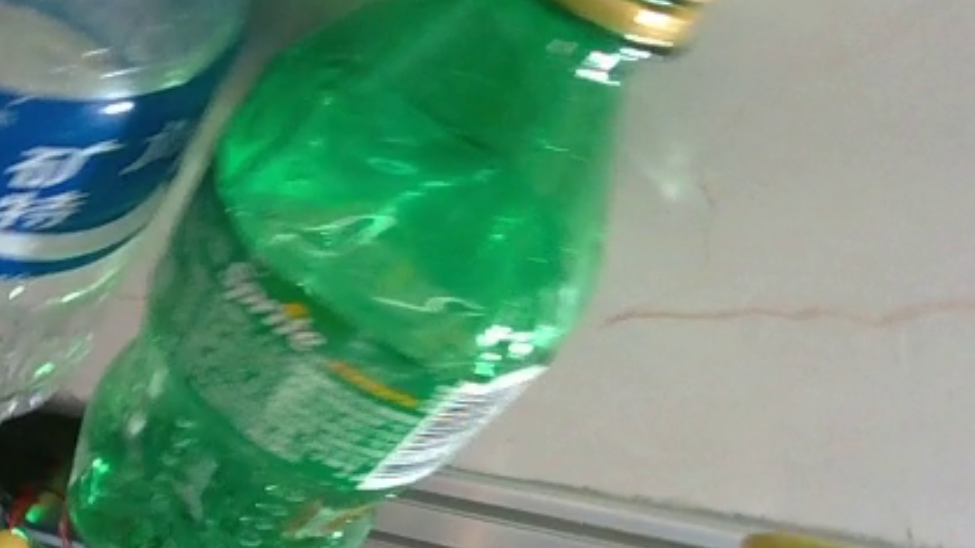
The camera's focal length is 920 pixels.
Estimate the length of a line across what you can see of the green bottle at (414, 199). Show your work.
True size ≈ 5.5 cm
Edges: (250, 93), (582, 307)
Apparent size = sqrt((582 - 250)^2 + (307 - 93)^2) = 395 px
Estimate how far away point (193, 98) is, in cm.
12.2
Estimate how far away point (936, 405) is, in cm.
16.5
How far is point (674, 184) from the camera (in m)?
0.15
